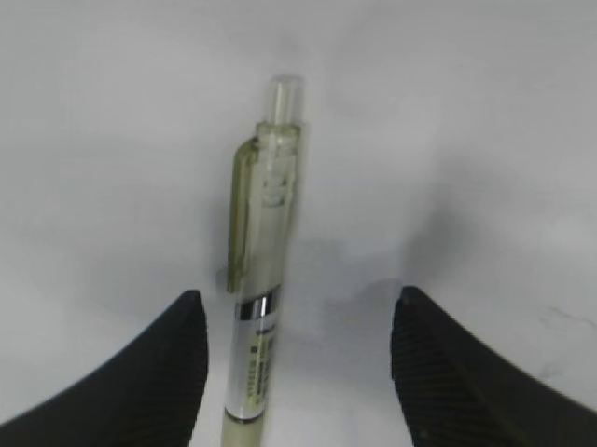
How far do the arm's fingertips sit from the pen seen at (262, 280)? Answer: Approx. 1.1cm.
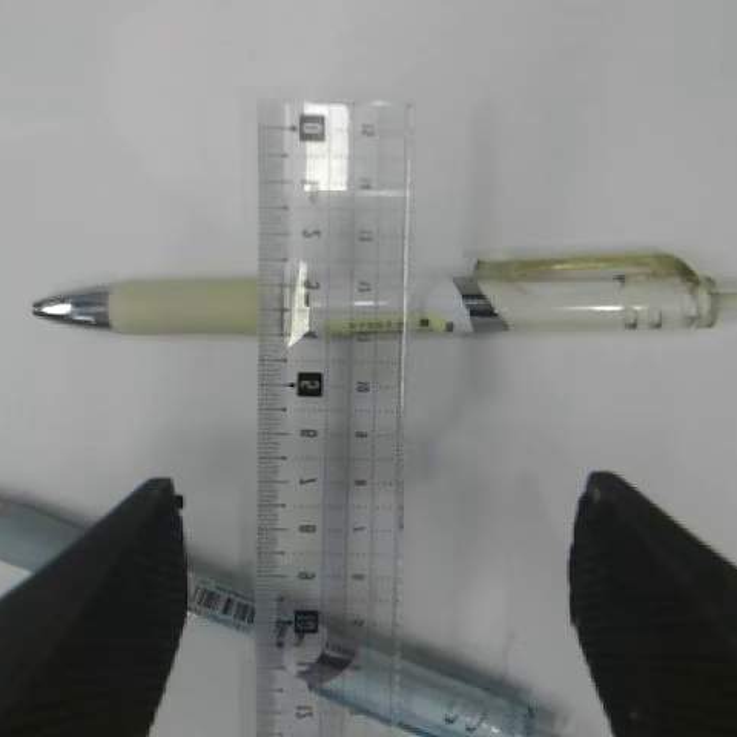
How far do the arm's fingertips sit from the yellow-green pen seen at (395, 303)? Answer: Approx. 4.5cm.
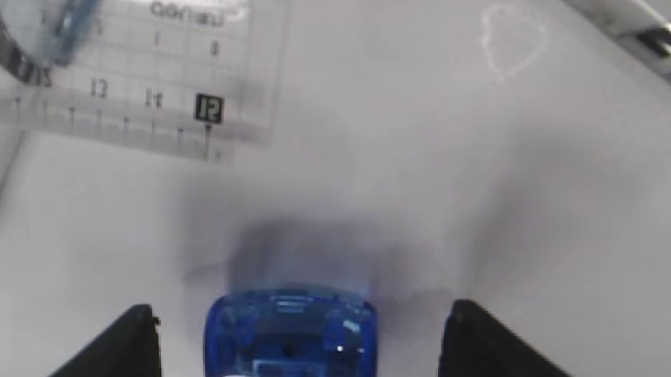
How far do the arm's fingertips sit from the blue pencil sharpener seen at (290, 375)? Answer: Approx. 1.1cm.
